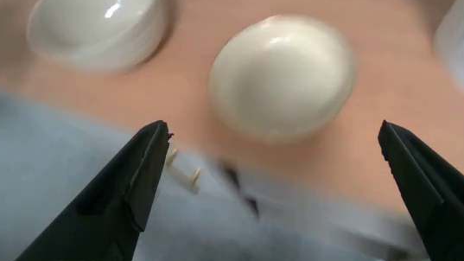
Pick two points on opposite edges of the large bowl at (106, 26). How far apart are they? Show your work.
Physical span ≈ 14.8 cm
Edge pixels: (28, 26), (165, 26)
Apparent span = 165 - 28 = 137 px
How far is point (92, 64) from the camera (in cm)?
30.0
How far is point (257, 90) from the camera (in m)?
0.32
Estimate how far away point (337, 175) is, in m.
0.26
